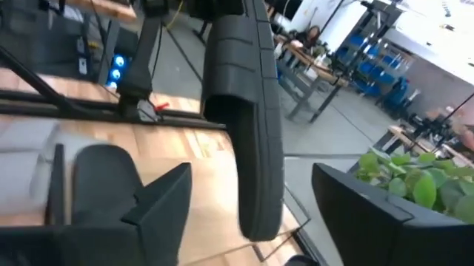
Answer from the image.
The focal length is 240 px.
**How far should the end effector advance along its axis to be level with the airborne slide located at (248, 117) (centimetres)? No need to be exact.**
Something like 11 centimetres.

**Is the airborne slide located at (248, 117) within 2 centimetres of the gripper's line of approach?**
Yes

